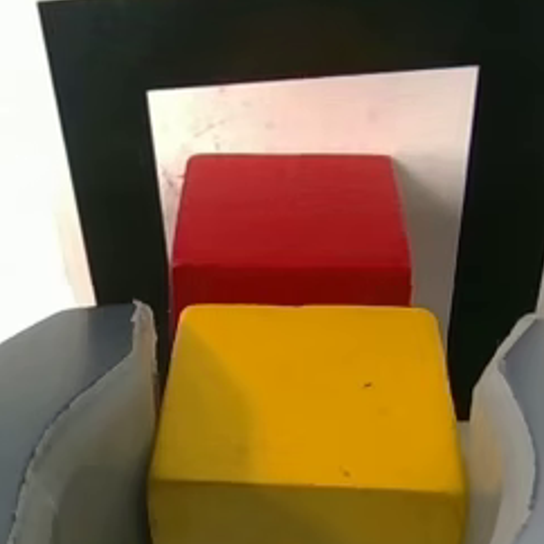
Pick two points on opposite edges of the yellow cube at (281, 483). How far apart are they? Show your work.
Real size ~ 3.6 cm
Opposite edges: (149, 483), (464, 483)
Size in the image = 464 - 149 = 315 px
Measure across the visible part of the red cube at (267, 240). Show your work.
Real size ~ 3.9 cm
Opposite edges: (174, 240), (408, 240)
Size in the image = 408 - 174 = 234 px
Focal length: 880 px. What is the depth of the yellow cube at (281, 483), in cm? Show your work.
Depth = focal length * real size / size in the image = 880 * 3.6 / 315 = 10.1 cm
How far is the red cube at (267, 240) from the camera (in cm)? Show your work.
Depth = focal length * real size / size in the image = 880 * 3.9 / 234 = 14.7 cm
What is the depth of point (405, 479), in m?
0.10
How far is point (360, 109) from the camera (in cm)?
16.5
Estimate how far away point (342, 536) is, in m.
0.11
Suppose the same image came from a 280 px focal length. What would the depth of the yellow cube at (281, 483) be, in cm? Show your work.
Depth = focal length * real size / size in the image = 280 * 3.6 / 315 = 3.2 cm
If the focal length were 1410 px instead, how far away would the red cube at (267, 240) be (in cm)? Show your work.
Depth = focal length * real size / size in the image = 1410 * 3.9 / 234 = 23.5 cm
